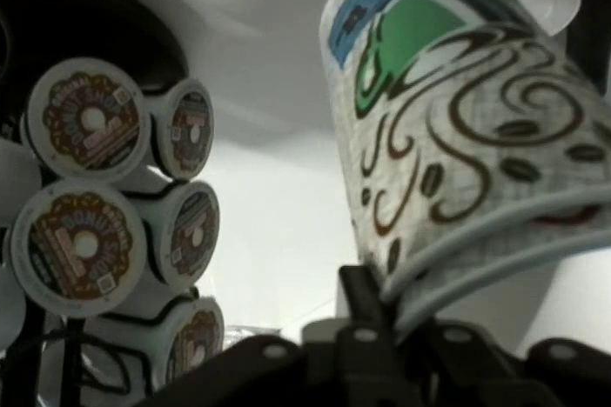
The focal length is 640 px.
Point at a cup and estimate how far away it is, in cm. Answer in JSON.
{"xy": [535, 236], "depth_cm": 12.9}
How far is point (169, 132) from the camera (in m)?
0.304
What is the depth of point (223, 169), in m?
0.455
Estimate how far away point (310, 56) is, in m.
0.362
